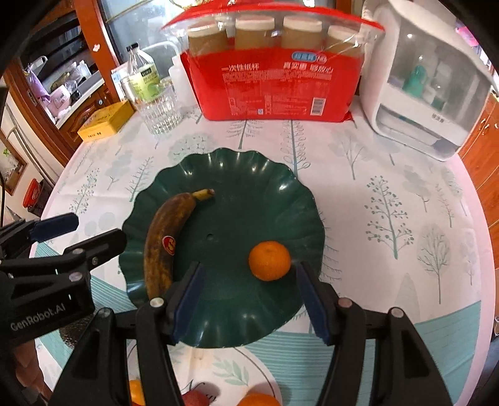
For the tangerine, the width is 1.6 inches.
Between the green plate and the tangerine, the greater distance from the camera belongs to the green plate.
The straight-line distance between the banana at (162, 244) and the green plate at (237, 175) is 5.1 inches.
